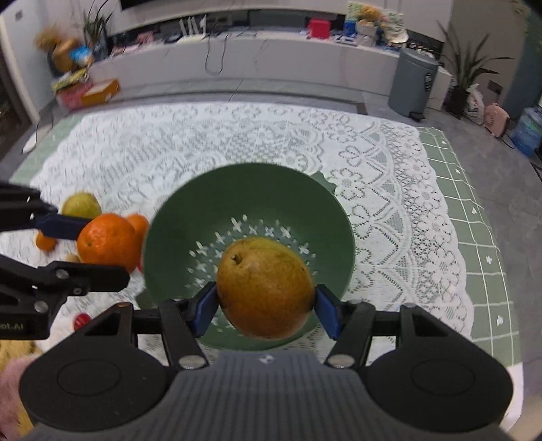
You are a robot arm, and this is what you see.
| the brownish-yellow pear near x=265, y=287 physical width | 5.2 cm |
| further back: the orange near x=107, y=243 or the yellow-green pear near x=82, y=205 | The yellow-green pear |
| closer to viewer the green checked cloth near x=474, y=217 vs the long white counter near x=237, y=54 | The green checked cloth |
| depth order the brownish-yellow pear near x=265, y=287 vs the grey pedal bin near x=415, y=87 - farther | The grey pedal bin |
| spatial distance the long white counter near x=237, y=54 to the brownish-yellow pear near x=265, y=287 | 174.0 cm |
